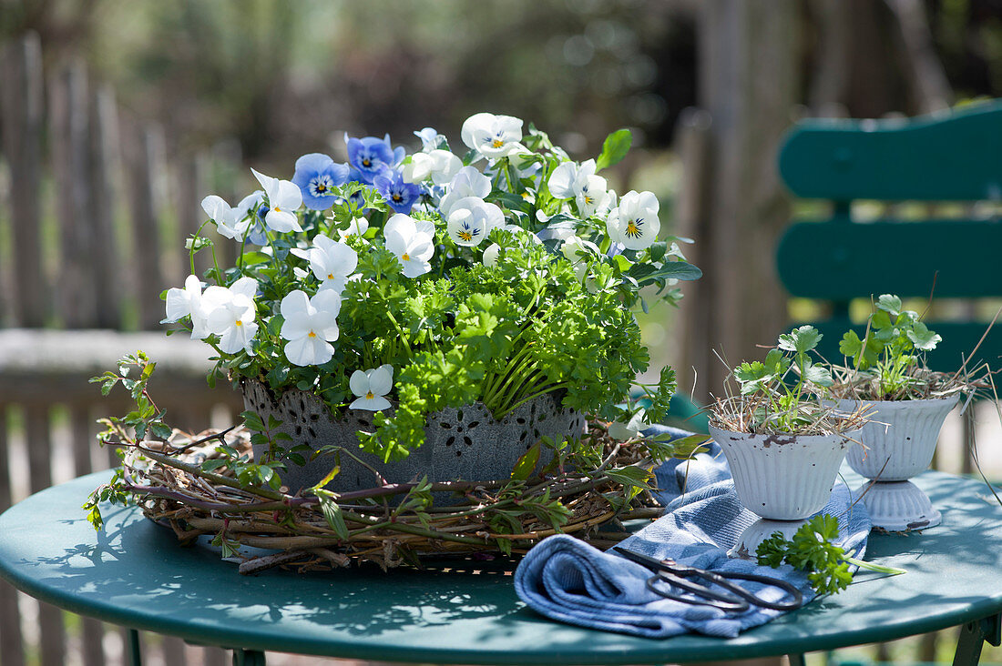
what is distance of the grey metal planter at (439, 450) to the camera 1.036 meters
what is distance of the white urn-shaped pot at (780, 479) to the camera 1.014 meters
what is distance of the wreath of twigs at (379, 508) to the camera 1.010 meters
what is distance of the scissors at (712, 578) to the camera 0.954 meters
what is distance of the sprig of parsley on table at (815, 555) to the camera 0.959 meters
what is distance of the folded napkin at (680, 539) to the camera 1.037 meters
